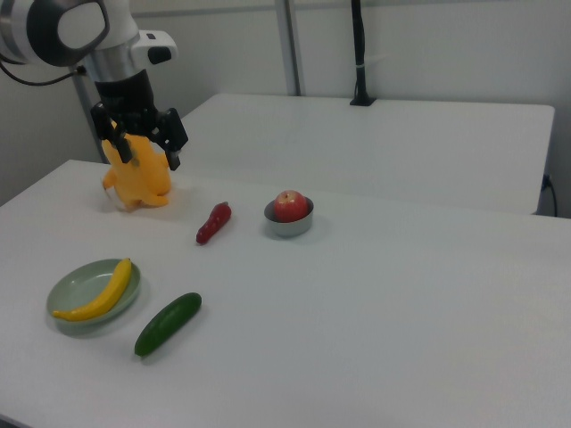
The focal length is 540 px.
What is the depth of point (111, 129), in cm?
88.2
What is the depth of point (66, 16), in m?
0.622
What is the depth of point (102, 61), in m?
0.726
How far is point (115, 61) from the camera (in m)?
0.729
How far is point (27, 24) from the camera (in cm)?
60.7
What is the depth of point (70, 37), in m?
0.635
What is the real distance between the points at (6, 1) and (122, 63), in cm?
15.6
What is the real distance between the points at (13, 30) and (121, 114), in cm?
19.5
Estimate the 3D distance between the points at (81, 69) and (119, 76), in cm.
5.9
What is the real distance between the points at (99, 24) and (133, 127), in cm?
19.7
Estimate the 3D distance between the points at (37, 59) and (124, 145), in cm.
26.1
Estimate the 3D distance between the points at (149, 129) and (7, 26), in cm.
24.7
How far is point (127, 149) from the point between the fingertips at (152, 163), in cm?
4.8
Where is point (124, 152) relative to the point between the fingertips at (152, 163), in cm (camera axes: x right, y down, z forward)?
-4.5, -1.9, -0.3
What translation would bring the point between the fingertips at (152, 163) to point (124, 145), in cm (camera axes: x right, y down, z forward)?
-4.4, -2.9, -0.5
